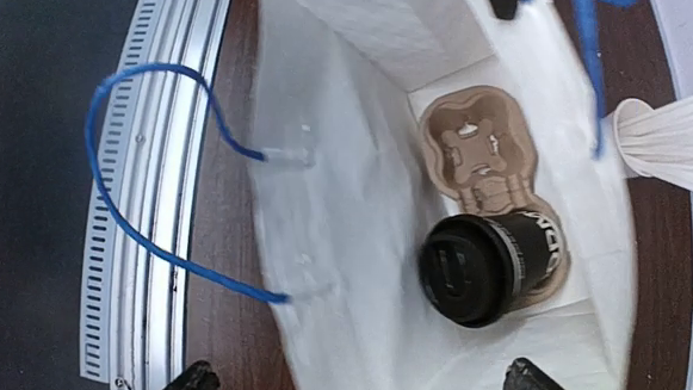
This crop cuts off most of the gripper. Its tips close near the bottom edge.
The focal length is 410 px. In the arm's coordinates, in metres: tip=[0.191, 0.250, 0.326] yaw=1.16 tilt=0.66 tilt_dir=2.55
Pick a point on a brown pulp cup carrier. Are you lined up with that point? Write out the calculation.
Brown pulp cup carrier: pixel (470, 123)
Going straight down, the gripper lands at: (319, 298)
Offset right in the image ≈ 0.141 m
Offset up in the image ≈ 0.164 m
Image right, in the arm's axes = (cos(yaw), sin(yaw)) = (cos(1.16), sin(1.16)) = (0.399, 0.917)
Image up, in the arm's axes = (-sin(yaw), cos(yaw)) = (-0.917, 0.399)
Move = offset right · image right + offset up · image up = 0.141 · (0.399, 0.917) + 0.164 · (-0.917, 0.399) = (-0.094, 0.195) m
Target = tip + move = (0.191, 0.250) + (-0.094, 0.195) = (0.097, 0.445) m
Distance to move = √((-0.094)² + 0.195²) = 0.216 m
Lined up (within 0.02 m)? 0.216 ≥ 0.02, so no
